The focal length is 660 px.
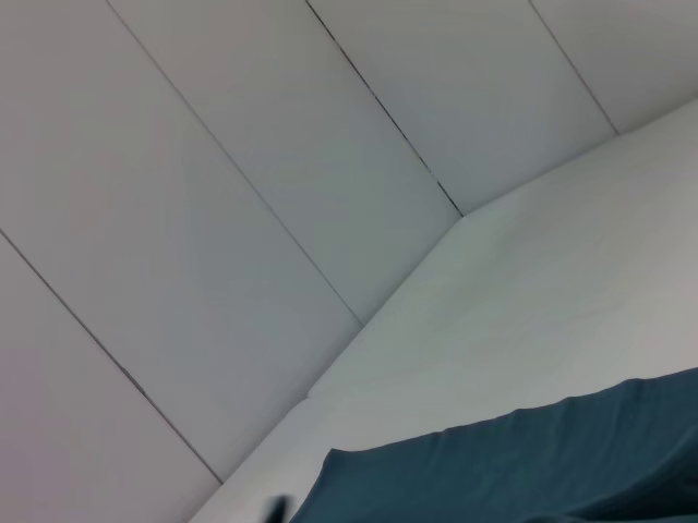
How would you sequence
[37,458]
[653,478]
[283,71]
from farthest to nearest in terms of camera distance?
[283,71]
[37,458]
[653,478]

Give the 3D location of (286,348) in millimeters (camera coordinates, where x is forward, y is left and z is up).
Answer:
(1137, 119, -145)

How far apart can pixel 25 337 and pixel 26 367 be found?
4.2 cm

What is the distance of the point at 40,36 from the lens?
40.86 inches

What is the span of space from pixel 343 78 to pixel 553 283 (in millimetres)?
768

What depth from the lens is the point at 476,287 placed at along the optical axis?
97.4 centimetres

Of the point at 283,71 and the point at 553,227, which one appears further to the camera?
the point at 283,71

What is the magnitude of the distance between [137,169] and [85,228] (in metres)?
0.135

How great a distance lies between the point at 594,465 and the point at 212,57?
1.013 meters

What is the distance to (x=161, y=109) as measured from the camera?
1128 millimetres

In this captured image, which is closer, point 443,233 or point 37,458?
point 37,458

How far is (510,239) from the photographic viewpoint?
1059 mm

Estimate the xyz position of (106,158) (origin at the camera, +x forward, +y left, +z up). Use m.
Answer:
(1.048, 0.391, 0.166)

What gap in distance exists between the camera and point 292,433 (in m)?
0.976

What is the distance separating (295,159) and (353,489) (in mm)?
740

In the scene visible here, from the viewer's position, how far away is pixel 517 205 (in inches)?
48.04

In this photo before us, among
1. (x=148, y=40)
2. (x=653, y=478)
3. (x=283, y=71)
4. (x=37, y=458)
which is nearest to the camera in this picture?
(x=653, y=478)

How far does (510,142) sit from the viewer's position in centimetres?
128.5

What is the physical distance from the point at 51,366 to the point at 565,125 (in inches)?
36.72

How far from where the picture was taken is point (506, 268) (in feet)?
3.110

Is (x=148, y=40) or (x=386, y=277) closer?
(x=148, y=40)

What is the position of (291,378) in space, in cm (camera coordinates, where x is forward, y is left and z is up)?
(112.6, 10.8, -19.5)

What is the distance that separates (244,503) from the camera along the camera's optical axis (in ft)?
2.817
